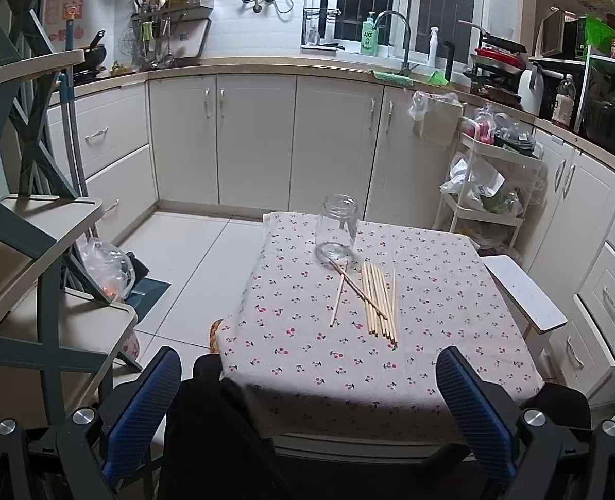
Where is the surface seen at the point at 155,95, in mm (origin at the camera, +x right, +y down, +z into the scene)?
(-800, -825, 1406)

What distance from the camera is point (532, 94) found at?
126.6 cm

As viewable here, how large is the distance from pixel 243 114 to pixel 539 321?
151.7cm

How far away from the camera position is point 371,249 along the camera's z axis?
29.80 inches

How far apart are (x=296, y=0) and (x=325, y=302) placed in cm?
195.6

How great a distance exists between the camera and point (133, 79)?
4.013ft

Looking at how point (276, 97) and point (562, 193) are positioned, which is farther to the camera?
point (276, 97)

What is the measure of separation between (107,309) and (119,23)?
216.1 centimetres

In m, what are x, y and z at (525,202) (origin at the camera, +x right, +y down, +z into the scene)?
(1.016, -0.232, 1.223)

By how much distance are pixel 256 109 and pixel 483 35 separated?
151.8 cm

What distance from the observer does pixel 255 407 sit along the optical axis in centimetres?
42.0

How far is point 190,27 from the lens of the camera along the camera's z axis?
159.7 centimetres

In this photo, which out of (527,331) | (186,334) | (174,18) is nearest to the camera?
(527,331)

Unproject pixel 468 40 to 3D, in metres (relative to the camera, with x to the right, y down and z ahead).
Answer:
(1.095, -1.439, 1.619)

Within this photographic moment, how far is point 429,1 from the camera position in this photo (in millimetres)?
1523

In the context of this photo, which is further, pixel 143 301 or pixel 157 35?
pixel 157 35

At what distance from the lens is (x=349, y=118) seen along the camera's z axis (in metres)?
1.369

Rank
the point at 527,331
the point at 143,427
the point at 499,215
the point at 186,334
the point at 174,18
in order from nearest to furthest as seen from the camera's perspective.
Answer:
the point at 143,427
the point at 527,331
the point at 186,334
the point at 499,215
the point at 174,18

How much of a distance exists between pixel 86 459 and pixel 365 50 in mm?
2196

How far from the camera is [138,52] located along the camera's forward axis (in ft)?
5.305

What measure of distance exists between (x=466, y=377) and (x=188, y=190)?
1.817 meters

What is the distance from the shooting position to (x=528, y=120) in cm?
119.8
